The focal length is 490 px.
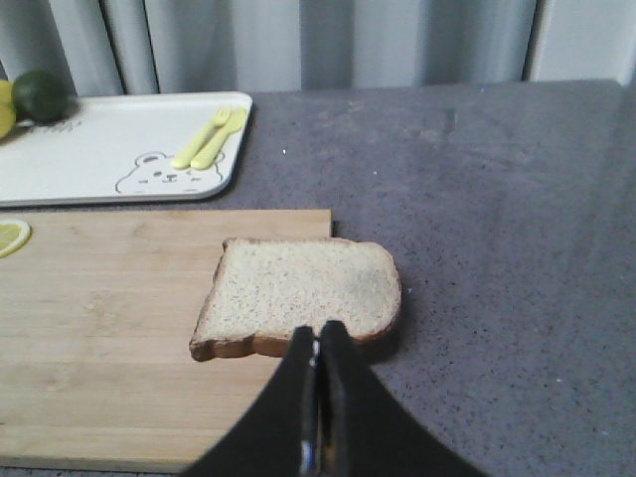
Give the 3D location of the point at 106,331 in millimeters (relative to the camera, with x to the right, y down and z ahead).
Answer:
(-149, 75, 353)

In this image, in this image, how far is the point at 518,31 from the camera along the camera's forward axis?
0.685 meters

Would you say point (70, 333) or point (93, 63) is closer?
point (70, 333)

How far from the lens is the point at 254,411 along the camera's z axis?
0.077m

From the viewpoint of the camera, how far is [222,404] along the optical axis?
30.0 cm

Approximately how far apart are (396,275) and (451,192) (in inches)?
6.81

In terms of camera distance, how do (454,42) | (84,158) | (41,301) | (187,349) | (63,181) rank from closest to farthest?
(187,349)
(41,301)
(63,181)
(84,158)
(454,42)

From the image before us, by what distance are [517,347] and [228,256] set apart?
22.0 centimetres

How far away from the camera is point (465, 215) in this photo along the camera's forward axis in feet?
1.519

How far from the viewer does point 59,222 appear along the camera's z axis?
0.461m

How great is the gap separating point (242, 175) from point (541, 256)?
0.311m

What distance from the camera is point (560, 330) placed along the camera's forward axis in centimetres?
34.9

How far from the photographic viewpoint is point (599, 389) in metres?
0.311

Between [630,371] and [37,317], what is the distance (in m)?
0.415

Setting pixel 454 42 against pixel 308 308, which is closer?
pixel 308 308

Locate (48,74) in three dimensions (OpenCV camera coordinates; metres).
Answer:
(-0.359, -0.206, 0.664)

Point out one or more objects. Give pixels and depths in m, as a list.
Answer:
- bread (299, 294): 0.347 m
- worktop (497, 199): 0.480 m

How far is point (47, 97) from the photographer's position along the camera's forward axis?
25.46 inches
